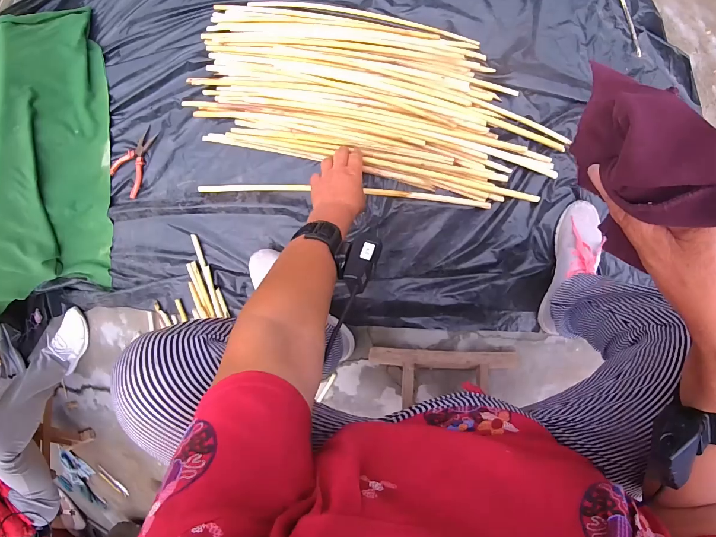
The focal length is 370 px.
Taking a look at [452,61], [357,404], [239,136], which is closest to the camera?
[452,61]

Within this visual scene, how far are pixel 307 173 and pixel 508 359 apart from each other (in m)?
0.525

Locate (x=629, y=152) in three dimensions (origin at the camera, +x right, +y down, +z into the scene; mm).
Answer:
(108, -47, 111)

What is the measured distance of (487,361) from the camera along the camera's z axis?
670mm

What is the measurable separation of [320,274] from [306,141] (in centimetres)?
32.7

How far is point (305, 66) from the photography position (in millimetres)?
550

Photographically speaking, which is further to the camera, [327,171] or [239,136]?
[239,136]

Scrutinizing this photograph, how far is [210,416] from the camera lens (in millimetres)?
210

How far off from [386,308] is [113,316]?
2.268ft

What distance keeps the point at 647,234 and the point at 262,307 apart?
0.281 metres

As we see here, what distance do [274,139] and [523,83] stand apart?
464 mm

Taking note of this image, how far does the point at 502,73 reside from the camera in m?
0.554

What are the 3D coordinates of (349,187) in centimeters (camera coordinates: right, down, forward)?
(-1.3, -11.0, 49.3)

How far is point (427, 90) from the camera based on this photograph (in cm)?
54.8

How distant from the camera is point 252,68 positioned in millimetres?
565

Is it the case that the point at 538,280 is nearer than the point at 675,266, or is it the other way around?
the point at 675,266

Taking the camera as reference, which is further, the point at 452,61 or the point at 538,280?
the point at 538,280

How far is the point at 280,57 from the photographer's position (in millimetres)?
550

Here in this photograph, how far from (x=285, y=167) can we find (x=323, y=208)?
207 millimetres

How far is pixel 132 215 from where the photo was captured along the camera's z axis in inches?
27.23

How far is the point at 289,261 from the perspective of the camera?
35.3 cm

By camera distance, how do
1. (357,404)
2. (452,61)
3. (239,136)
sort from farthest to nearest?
(357,404), (239,136), (452,61)

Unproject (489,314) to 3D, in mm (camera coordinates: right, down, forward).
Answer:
(245, 87, 652)
